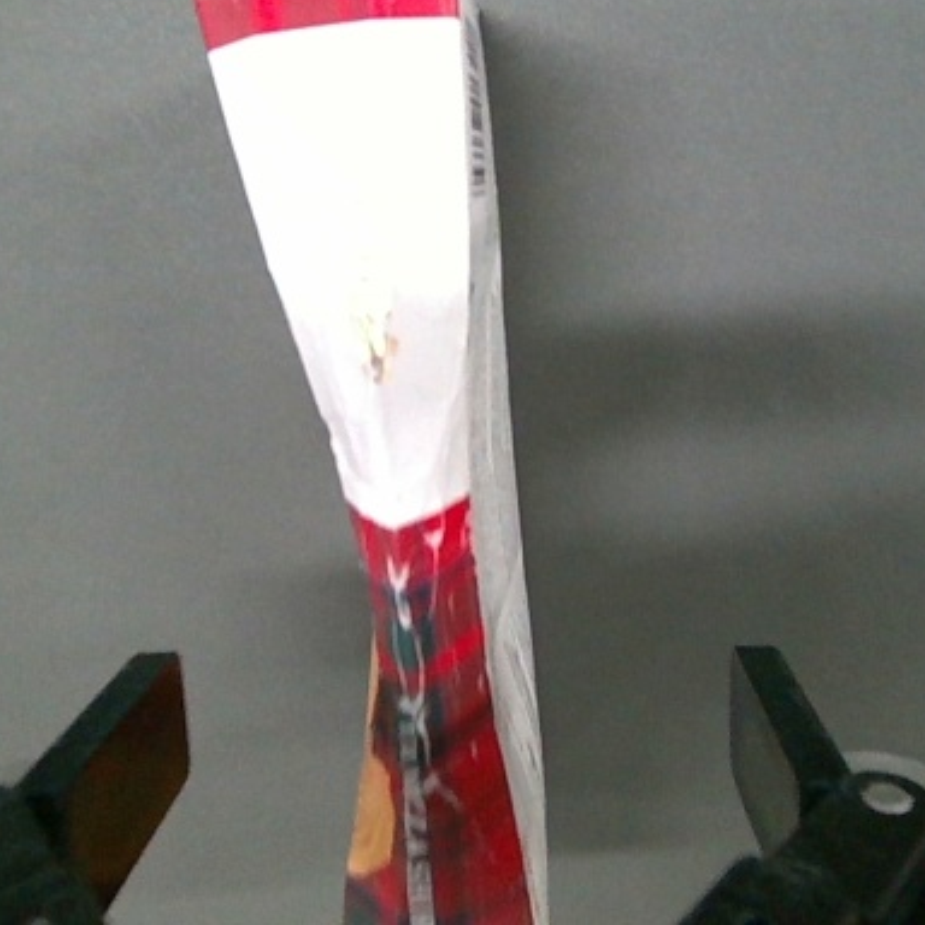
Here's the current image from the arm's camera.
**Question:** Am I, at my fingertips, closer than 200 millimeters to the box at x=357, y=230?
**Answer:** yes

